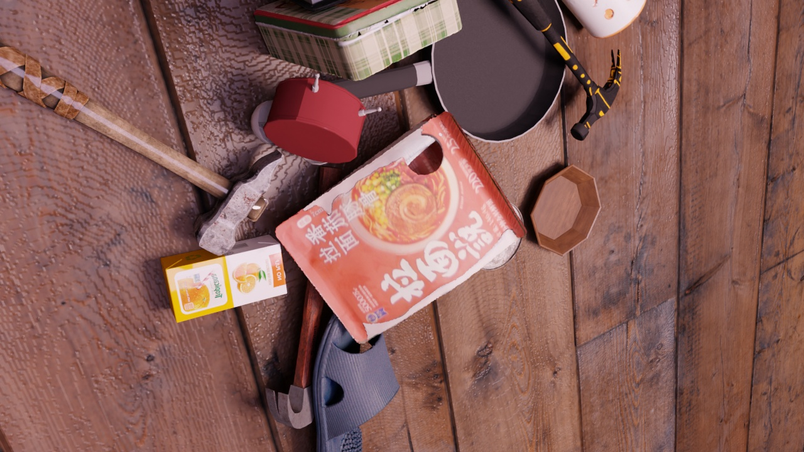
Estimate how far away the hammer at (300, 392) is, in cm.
65.6
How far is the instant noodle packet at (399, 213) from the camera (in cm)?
62.9
